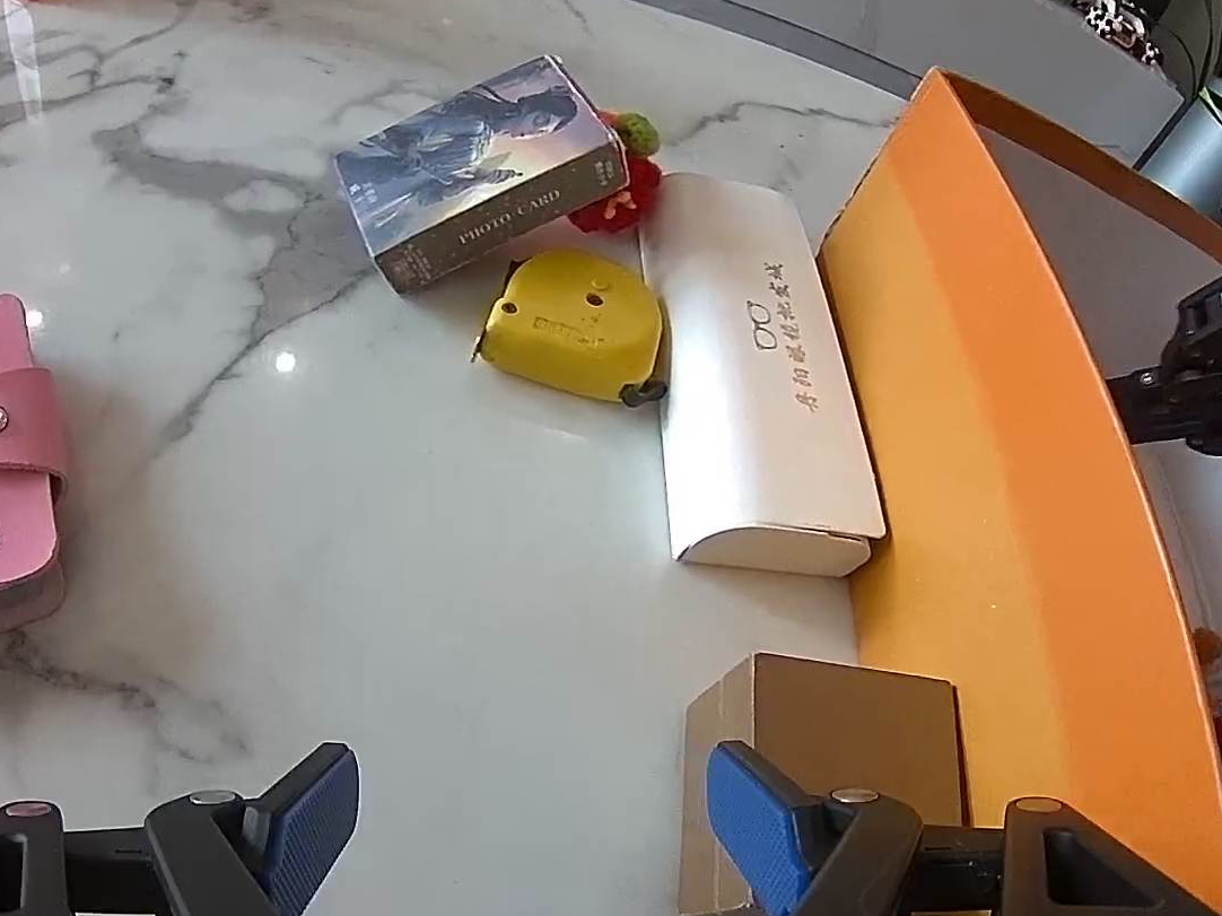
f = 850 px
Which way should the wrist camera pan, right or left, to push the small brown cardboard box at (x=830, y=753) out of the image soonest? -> left
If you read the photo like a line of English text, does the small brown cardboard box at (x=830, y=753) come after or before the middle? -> after
